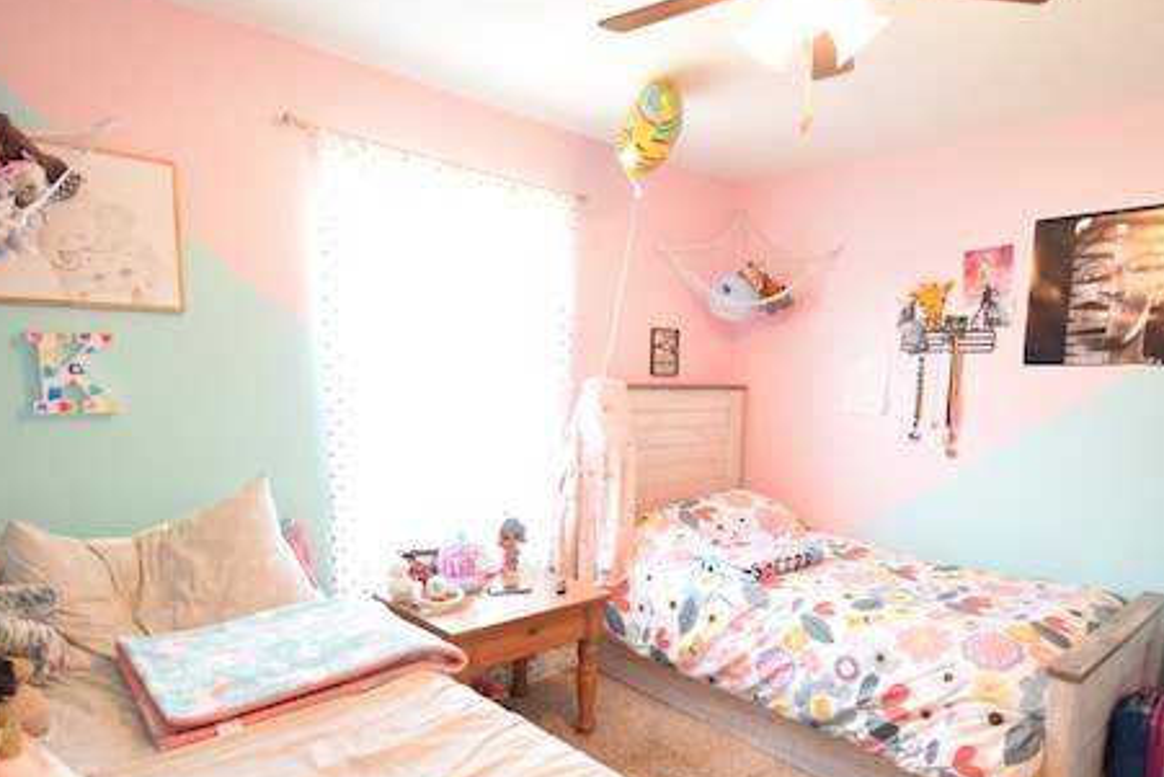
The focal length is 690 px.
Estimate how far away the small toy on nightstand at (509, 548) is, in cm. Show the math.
Opposite edges: (514, 517), (504, 587)
Real size ≈ 29.5 cm
Size in pixels = √((514 - 504)² + (587 - 517)²) = 71 px
Distance from the camera = focal length · real size / size in pixels = 690 · 29.5 / 71 = 286.7 cm
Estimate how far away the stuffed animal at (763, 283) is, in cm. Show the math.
Opposite edges: (748, 260), (782, 310)
Real size ≈ 33.3 cm
Size in pixels = √((782 - 748)² + (310 - 260)²) = 60 px
Distance from the camera = focal length · real size / size in pixels = 690 · 33.3 / 60 = 382.9 cm
